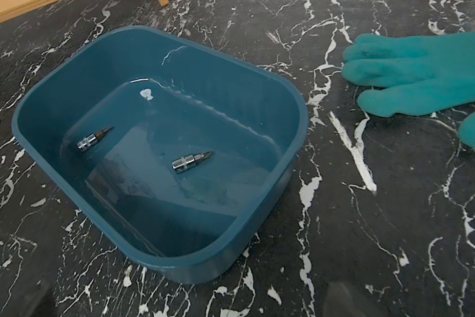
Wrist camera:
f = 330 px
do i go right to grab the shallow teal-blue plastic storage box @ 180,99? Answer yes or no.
No.
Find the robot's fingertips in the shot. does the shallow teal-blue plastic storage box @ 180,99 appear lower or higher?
Higher.
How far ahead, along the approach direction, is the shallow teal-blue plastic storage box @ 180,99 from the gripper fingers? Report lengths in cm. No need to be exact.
Approximately 26 centimetres.
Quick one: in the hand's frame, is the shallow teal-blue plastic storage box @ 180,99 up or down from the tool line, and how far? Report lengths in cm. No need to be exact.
Down 6 centimetres.
